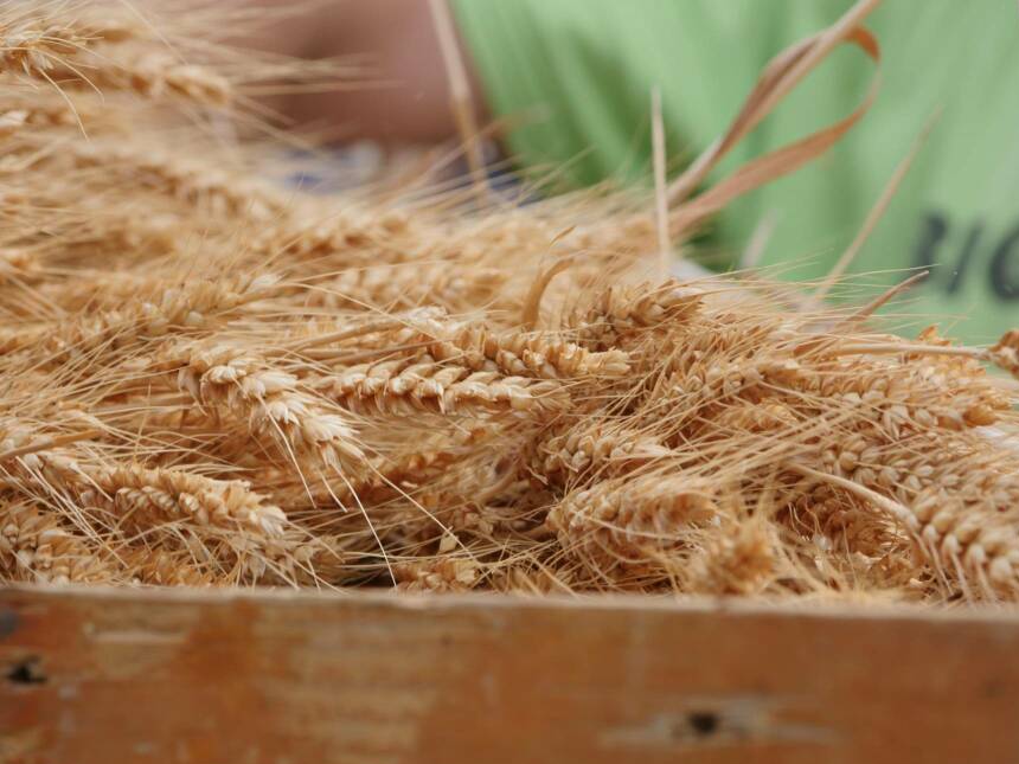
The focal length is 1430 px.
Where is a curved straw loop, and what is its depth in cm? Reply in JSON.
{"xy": [760, 109], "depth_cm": 58.4}
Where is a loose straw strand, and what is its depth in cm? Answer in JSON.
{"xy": [661, 183], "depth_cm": 54.2}
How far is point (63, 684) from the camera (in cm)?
39.8
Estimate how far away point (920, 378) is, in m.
0.43
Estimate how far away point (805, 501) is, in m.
0.45
